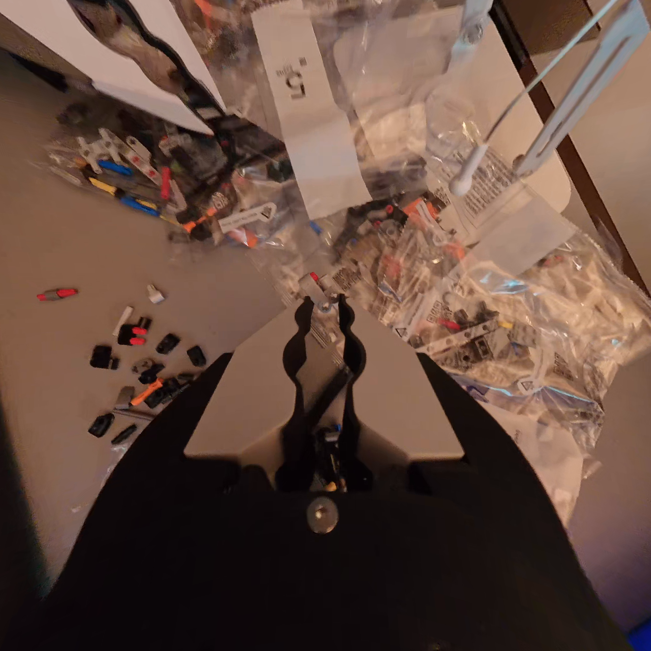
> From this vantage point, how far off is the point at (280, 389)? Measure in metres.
~0.080 m
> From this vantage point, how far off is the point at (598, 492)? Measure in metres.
~0.220 m
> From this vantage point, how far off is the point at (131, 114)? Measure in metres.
~0.215 m
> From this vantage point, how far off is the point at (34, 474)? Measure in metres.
~0.186 m
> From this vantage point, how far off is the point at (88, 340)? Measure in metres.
~0.201 m
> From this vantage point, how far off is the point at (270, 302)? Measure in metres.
~0.217 m
